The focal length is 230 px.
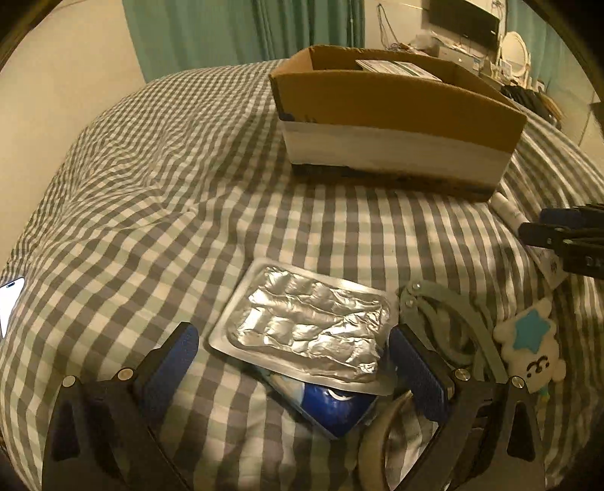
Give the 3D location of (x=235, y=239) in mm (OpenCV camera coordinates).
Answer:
(-49, -5, 168)

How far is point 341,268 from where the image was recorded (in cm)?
15.2

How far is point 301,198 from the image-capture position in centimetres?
19.2

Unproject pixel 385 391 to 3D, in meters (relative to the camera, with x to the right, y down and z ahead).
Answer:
(0.044, 0.076, 0.099)

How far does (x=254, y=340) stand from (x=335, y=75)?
172 mm

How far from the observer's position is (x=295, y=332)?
0.117 m

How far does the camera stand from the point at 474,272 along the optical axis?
5.45 inches

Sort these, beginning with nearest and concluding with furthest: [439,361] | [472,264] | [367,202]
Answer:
1. [439,361]
2. [472,264]
3. [367,202]

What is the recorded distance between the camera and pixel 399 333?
98 millimetres

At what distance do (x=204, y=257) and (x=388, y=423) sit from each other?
157 mm

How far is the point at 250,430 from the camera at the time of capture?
0.090m

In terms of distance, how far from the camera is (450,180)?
0.566ft

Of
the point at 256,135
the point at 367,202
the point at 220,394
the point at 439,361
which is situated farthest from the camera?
the point at 256,135

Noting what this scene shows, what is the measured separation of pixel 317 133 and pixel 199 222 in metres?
0.118

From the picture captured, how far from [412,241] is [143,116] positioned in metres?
0.488

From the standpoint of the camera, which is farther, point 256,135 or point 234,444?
point 256,135

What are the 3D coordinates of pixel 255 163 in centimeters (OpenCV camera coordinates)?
(-4.8, -8.5, 22.7)

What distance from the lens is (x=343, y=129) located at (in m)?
0.160

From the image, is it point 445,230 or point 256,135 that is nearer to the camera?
point 445,230

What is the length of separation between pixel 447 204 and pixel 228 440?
9.32 inches

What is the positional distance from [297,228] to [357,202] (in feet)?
0.181

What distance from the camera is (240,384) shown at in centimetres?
10.4
